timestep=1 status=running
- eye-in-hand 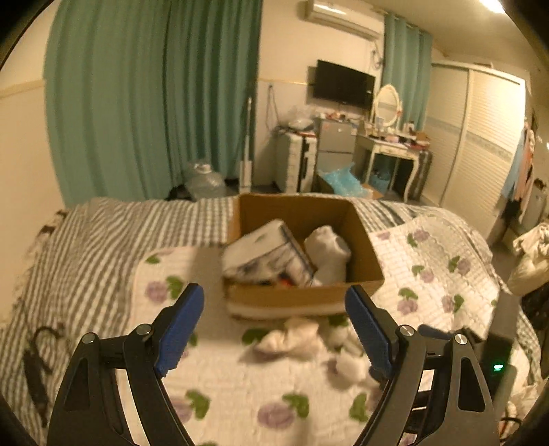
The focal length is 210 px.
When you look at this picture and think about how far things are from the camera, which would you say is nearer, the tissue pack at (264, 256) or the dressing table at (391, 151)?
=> the tissue pack
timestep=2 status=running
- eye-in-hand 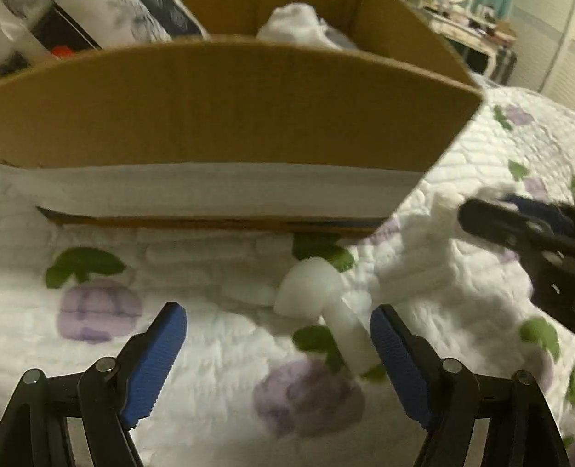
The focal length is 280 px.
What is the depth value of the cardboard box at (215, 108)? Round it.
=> 0.07m
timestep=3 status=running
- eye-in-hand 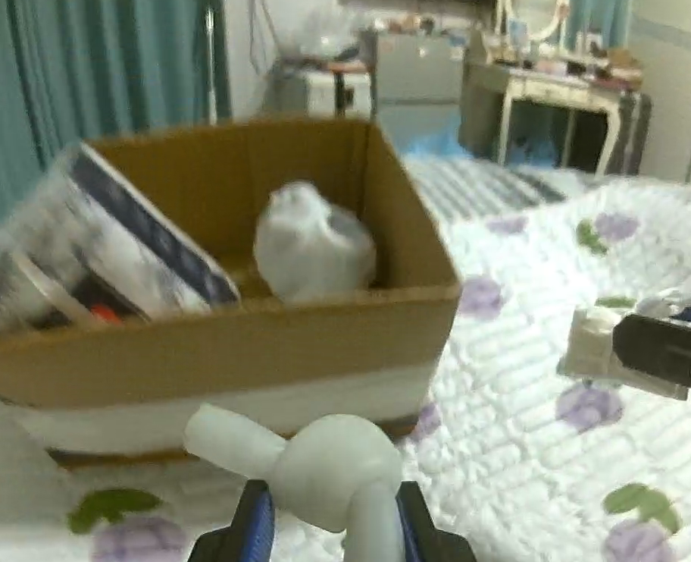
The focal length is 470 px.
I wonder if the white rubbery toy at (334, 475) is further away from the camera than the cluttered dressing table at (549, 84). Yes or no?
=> no
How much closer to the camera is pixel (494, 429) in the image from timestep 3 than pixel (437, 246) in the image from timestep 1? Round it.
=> 0.15m
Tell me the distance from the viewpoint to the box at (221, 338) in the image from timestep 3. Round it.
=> 0.17m
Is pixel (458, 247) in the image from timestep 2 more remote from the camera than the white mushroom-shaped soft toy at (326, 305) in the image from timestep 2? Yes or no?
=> yes
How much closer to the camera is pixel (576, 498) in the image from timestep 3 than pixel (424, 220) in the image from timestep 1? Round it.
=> 0.27m
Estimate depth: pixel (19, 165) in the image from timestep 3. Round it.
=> 1.50m
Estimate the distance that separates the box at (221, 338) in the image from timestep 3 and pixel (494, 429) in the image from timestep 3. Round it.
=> 0.17m
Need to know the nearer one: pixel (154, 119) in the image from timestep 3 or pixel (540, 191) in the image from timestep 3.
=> pixel (540, 191) in the image from timestep 3
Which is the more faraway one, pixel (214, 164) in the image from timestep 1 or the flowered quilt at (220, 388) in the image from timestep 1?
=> pixel (214, 164) in the image from timestep 1
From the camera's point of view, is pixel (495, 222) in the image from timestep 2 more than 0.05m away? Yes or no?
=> yes
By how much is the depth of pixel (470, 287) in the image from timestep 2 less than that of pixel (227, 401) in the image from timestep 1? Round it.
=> 0.05m
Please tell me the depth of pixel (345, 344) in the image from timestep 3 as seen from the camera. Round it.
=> 0.18m
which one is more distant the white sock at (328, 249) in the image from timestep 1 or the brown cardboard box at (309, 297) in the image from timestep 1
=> the white sock
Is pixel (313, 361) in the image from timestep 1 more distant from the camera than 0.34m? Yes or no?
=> no
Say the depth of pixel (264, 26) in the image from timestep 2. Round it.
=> 0.16m
